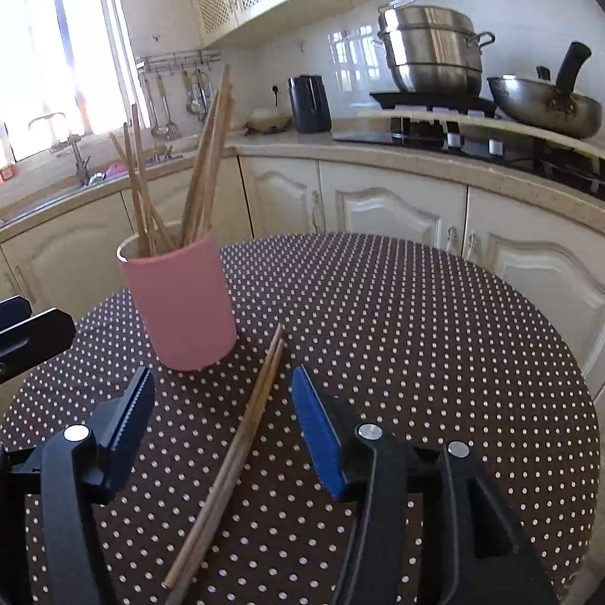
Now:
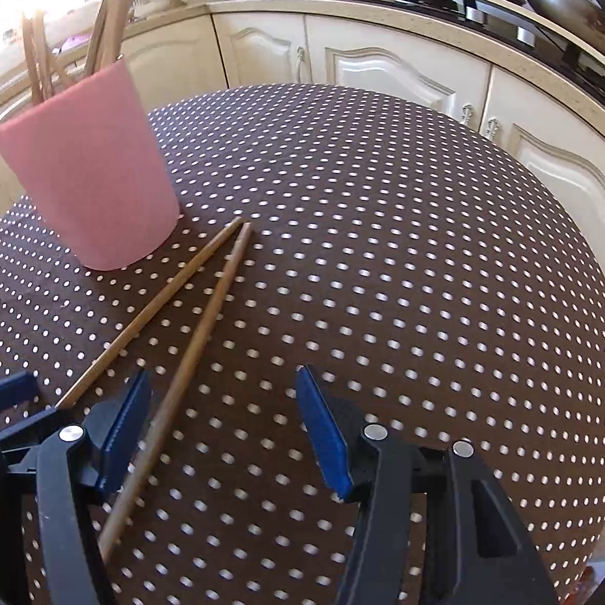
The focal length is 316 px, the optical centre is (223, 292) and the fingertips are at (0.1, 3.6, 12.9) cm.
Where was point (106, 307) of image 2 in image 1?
[186, 395]
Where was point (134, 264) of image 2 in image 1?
[207, 367]
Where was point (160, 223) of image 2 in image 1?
[224, 341]
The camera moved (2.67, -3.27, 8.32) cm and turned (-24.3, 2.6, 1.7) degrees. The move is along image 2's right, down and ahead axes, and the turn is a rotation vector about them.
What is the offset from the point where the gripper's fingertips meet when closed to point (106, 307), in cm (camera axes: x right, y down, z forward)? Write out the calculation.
In image 1: (186, 395)
Lens distortion: too large to triangulate
Depth ≈ 16.4 cm
Right of the camera ≈ -6.4 cm
Down from the camera ≈ 0.8 cm
Offset = (right, down, depth) − fingertips = (-6.4, 0.8, 16.4) − (0.1, 3.6, 12.9) = (-6.5, -2.8, 3.5) cm
Is that point where the fingertips would close? no
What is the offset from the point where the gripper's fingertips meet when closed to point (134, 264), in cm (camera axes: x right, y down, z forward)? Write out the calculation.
In image 1: (207, 367)
Lens distortion: small
With the camera's turn undone = (207, 367) rotated by (24.3, -2.6, -1.7) degrees = (193, 232)
Disparity in x = 193 − 134 = 59 px
Pixels from centre = 193 − 223 = -30 px
Depth = (focal length × move right − pixels from centre × move ahead) / disparity = (316 × 2.67 − (-30) × 8.32) / 59 = (843.72 − (-249.6)) / 59 = 1093.32 / 59 = 18.5 cm
Right of the camera = (x − centre x) × depth / focal length = (134 − 223) × 18.5 / 316 = -5.2 cm
Down from the camera = (y − centre y) × depth / focal length = (264 − 292) × 18.5 / 316 = -1.6 cm
Offset = (right, down, depth) − fingertips = (-5.2, -1.6, 18.5) − (0.1, 3.6, 12.9) = (-5.3, -5.2, 5.6) cm
Is that point where the fingertips would close? no
